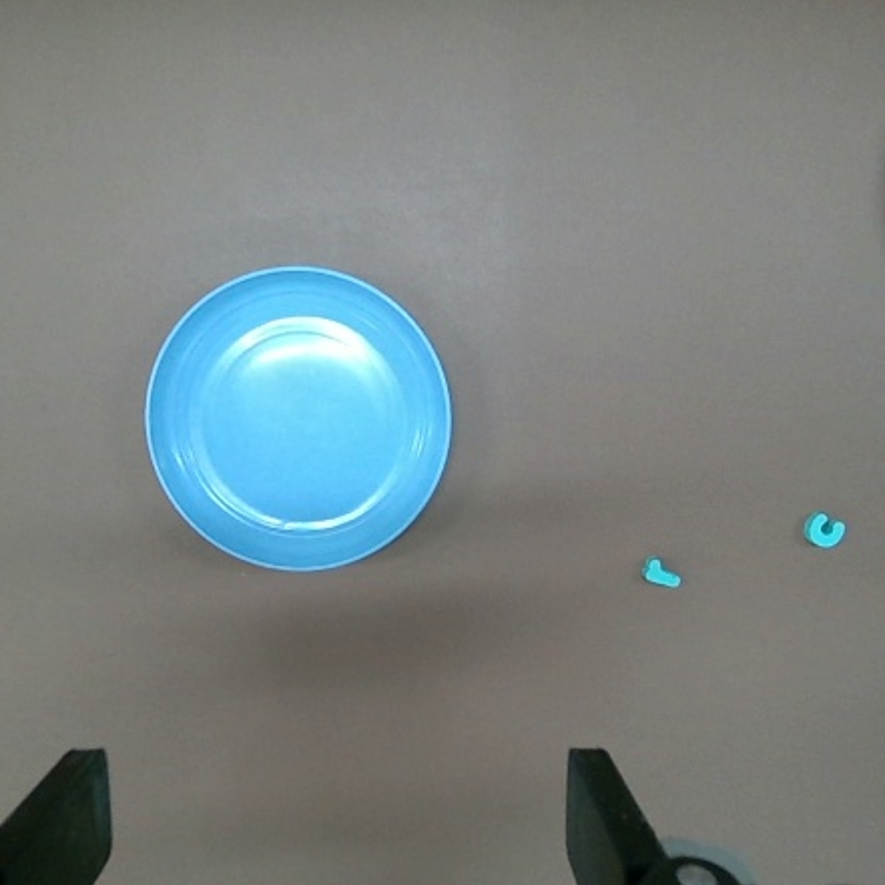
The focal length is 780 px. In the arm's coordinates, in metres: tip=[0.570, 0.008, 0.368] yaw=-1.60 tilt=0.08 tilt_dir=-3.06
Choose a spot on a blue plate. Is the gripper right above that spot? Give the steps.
Blue plate: at (296, 392)
Spot straight below the gripper: (369, 471)
Offset right in the picture ≈ -0.048 m
Offset up in the picture ≈ 0.054 m
Picture right, in the arm's axes = (cos(yaw), sin(yaw)) = (cos(-1.60), sin(-1.60)) = (-0.029, -1.000)
Picture up, in the arm's axes = (-sin(yaw), cos(yaw)) = (1.000, -0.029)
Move = offset right · picture right + offset up · picture up = -0.048 · (-0.029, -1.000) + 0.054 · (1.000, -0.029) = (0.055, 0.046) m
New position = tip + move = (0.570, 0.008) + (0.055, 0.046) = (0.625, 0.054) m
Distance to move = √(0.055² + 0.046²) = 0.072 m
Lined up (within 0.02 m)? 0.072 ≥ 0.02, so no
